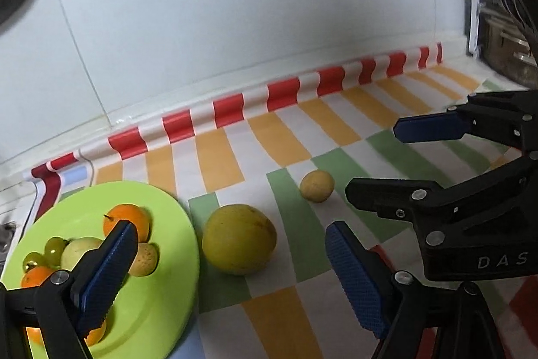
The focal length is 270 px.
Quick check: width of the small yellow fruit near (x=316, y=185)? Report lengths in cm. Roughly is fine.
3 centimeters

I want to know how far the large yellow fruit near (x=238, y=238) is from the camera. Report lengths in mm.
158 millimeters

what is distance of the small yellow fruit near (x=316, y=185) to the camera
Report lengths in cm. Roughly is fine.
21 centimeters

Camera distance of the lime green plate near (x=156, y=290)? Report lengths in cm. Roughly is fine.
17 centimeters

